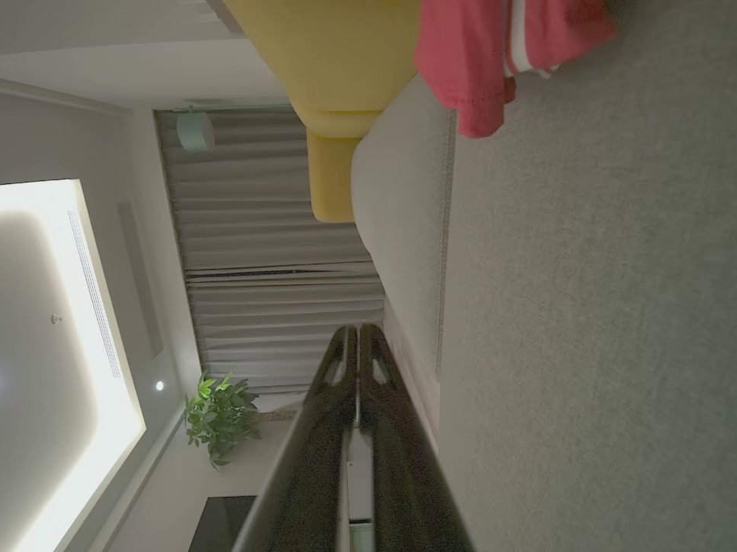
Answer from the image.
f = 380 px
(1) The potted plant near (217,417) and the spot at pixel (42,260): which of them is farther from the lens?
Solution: potted plant near (217,417)
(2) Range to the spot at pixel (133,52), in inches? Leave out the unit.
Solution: 66.5
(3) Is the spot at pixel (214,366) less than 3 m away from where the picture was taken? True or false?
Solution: false
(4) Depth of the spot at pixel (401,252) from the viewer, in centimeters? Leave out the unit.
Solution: 73.4
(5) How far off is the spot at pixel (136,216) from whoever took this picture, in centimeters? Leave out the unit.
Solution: 350.3
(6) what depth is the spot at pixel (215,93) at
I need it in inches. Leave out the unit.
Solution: 108.4
